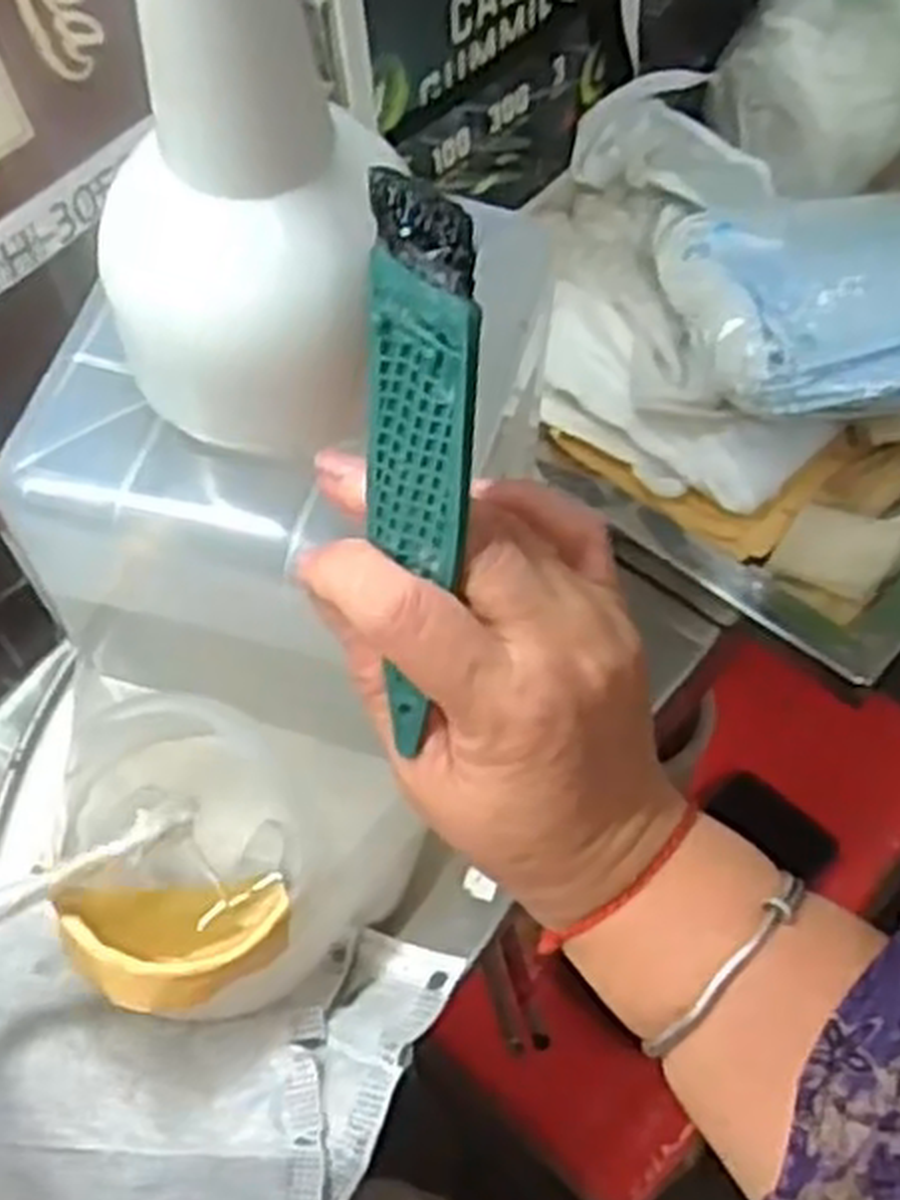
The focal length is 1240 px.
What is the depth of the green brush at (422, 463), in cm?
30.2
